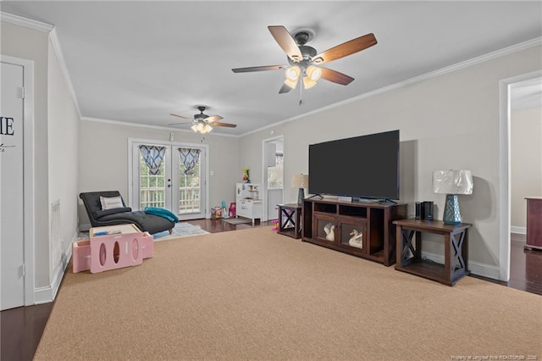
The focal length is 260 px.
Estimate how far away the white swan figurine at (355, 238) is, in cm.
374.6
